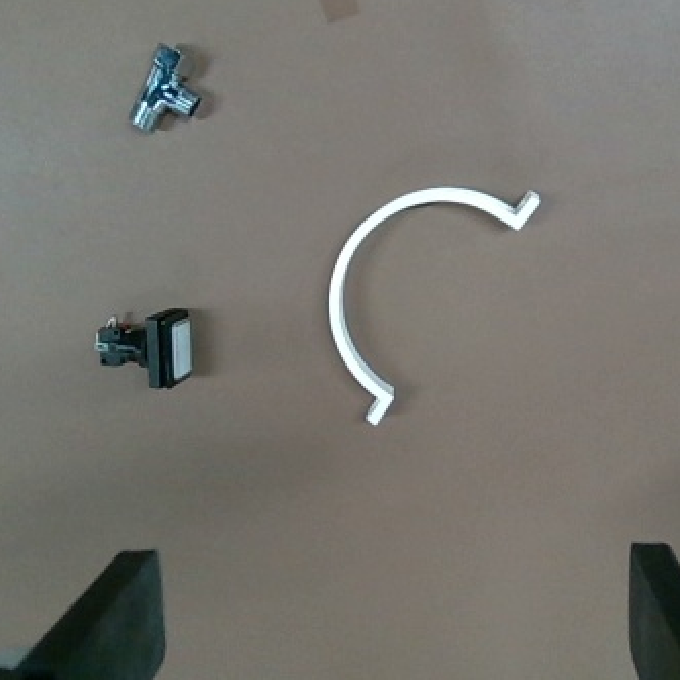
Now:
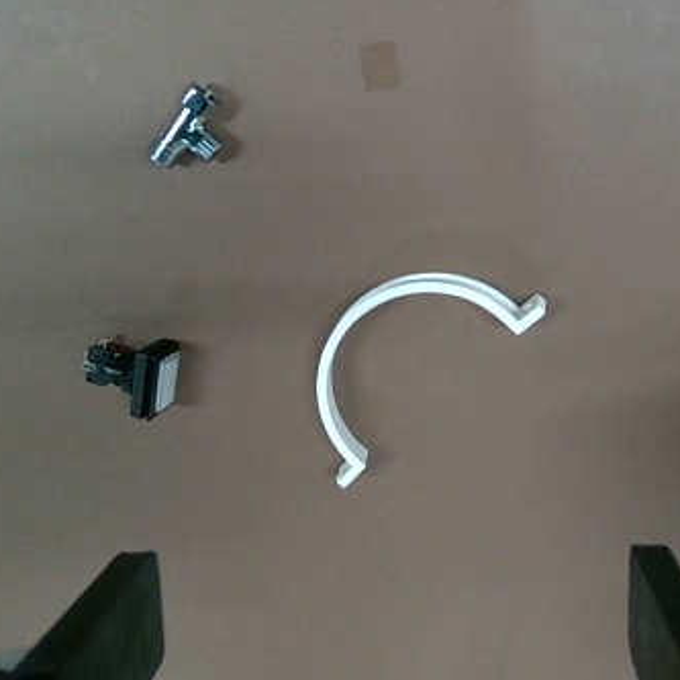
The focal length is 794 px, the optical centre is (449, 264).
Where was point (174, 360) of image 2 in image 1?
[185, 324]
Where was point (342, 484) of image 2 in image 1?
[372, 426]
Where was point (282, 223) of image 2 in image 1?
[270, 166]
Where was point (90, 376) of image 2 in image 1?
[105, 357]
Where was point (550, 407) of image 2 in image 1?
[564, 305]
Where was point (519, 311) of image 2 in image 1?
[515, 209]
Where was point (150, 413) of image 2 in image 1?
[169, 381]
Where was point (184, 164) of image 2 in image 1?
[166, 127]
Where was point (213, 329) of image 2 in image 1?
[219, 287]
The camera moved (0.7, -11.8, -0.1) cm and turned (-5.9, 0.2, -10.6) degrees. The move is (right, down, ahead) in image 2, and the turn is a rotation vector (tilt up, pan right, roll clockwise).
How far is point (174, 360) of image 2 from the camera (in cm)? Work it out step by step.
Match in image 1: (185, 324)
Lens distortion: small
Corrected for the turn = (185, 324) rotated by (5.9, -0.2, 10.6) degrees = (183, 193)
Shift in y = 193 - 360 = -167 px
Pixels from centre = 193 - 264 = -71 px
Depth = (focal length · move down - pixels from centre · move ahead) / shift = (794 · (-11.8) - (-71) · (-0.1)) / (-167) = (-9369.2 - 7.1) / (-167) = -9376.3 / (-167) = 56.1 cm
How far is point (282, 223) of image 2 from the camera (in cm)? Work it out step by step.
Match in image 1: (270, 166)
Lens distortion: small
Corrected for the turn = (270, 166) rotated by (5.9, -0.2, 10.6) degrees = (293, 49)
Shift in y = 49 - 223 = -174 px
Pixels from centre = 49 - 264 = -215 px
Depth = (focal length · move down - pixels from centre · move ahead) / shift = (794 · (-11.8) - (-215) · (-0.1)) / (-174) = (-9369.2 - 21.5) / (-174) = -9390.7 / (-174) = 54.0 cm
